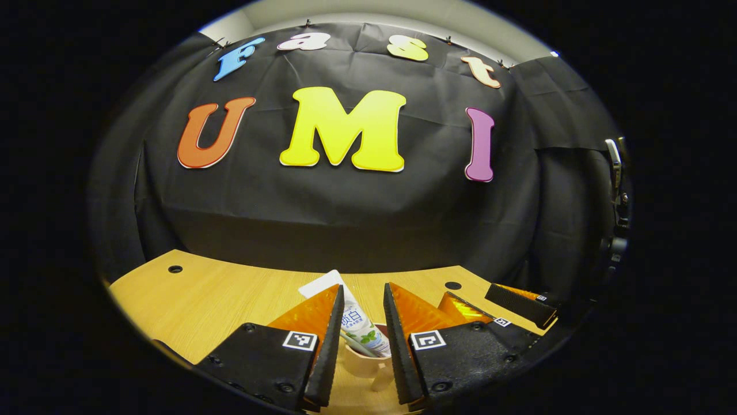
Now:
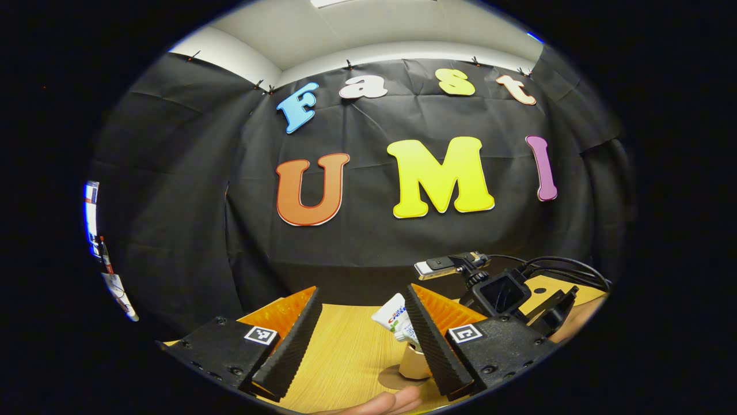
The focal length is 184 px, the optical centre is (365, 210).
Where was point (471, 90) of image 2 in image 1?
[422, 57]
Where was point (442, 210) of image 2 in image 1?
[335, 162]
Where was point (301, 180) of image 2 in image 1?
[204, 123]
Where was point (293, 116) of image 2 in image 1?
[226, 65]
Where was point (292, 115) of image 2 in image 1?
[225, 65]
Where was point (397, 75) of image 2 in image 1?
[347, 34]
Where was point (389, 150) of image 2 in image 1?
[295, 94]
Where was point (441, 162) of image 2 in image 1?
[348, 111]
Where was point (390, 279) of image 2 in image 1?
[266, 235]
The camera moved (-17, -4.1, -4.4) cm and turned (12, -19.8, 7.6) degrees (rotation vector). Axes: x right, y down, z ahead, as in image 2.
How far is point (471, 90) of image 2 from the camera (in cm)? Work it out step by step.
Match in image 1: (422, 57)
Lens distortion: too large to triangulate
Depth by eye ≈ 60.1 cm
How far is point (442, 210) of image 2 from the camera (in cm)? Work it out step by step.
Match in image 1: (335, 162)
Lens distortion: too large to triangulate
Depth by eye ≈ 54.5 cm
